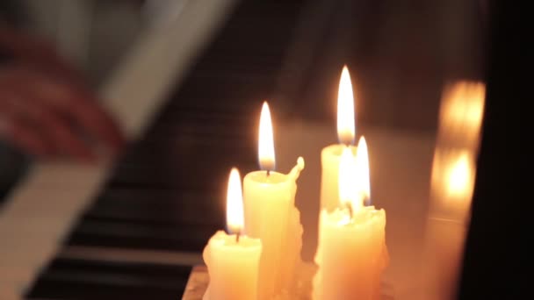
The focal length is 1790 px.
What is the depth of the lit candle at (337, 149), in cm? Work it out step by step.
Edge pixels: (351, 82), (320, 210)
Real size ≈ 5.1 cm
Size in the image = √((351 - 320)² + (210 - 82)²) = 132 px
Distance = focal length × real size / size in the image = 1790 × 5.1 / 132 = 69.2 cm
